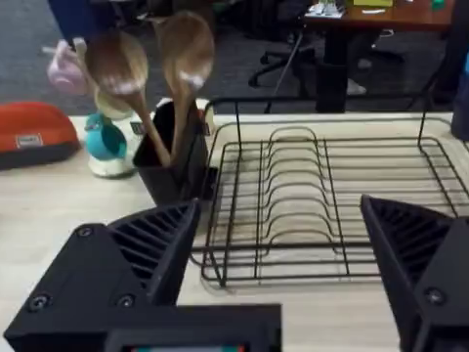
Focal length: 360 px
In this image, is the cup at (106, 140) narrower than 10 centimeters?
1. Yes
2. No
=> 1.
